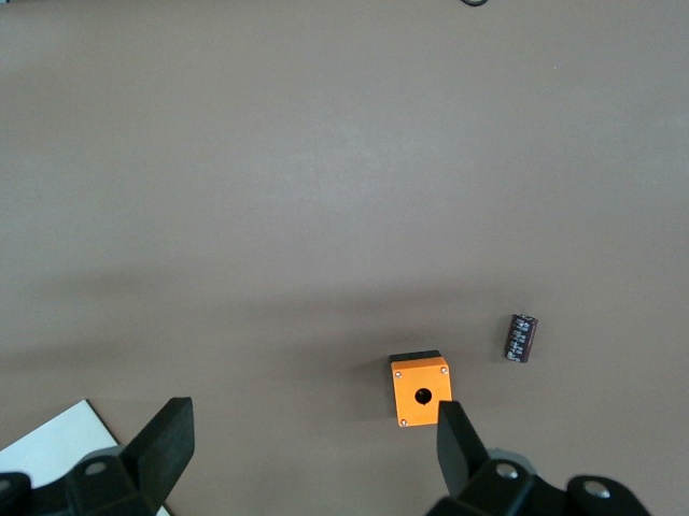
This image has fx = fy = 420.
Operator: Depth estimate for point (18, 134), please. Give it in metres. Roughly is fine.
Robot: 0.58 m
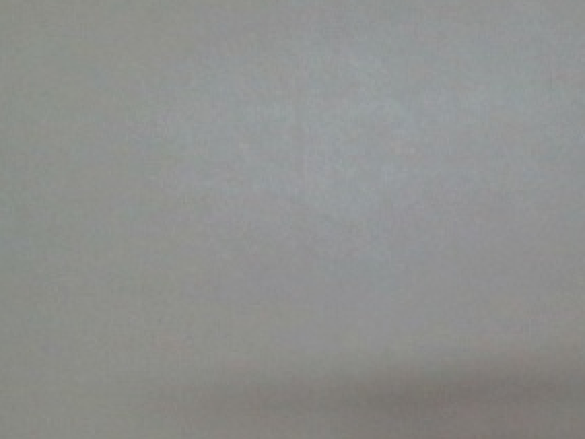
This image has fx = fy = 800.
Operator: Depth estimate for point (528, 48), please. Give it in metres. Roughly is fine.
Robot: 0.58 m
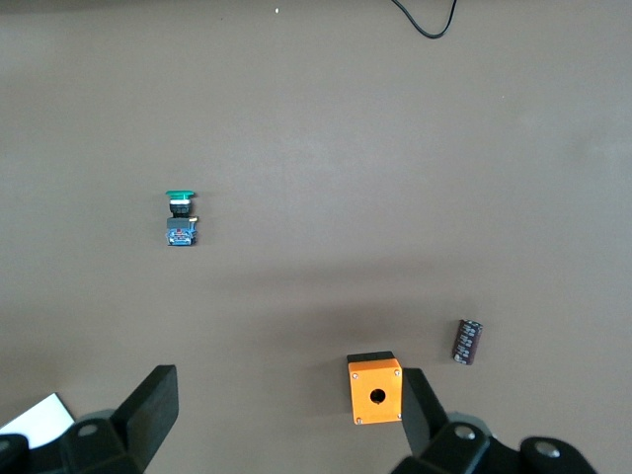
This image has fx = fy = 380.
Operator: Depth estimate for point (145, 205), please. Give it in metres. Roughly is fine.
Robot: 0.57 m
